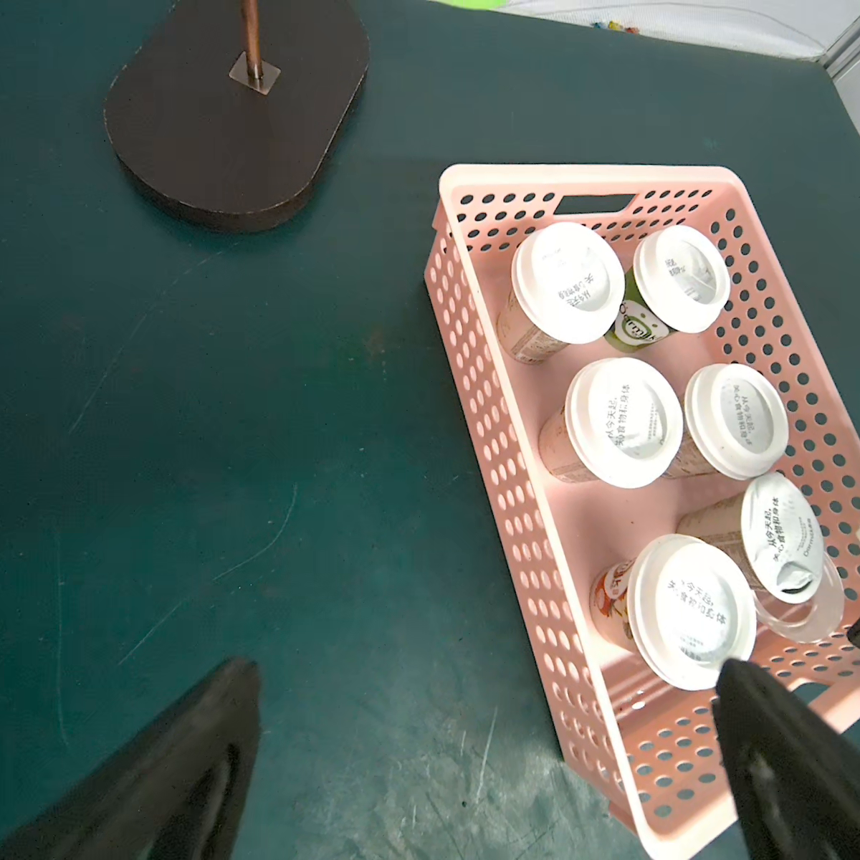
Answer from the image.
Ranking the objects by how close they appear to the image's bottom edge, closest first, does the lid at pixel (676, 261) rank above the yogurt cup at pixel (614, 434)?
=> no
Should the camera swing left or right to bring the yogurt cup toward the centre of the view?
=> right
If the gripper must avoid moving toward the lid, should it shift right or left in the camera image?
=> left
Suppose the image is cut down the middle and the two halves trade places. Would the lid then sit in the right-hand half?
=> no
